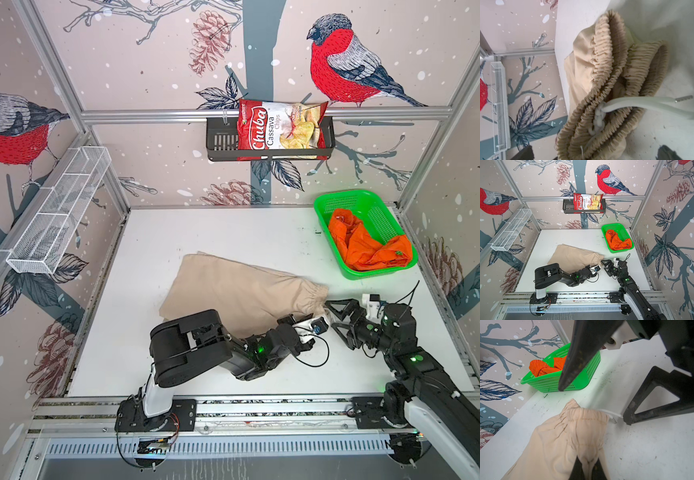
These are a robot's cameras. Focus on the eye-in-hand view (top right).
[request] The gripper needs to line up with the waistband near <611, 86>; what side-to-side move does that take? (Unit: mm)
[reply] Right: 15 mm.
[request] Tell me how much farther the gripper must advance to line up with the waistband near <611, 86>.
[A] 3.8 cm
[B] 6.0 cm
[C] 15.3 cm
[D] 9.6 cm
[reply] A
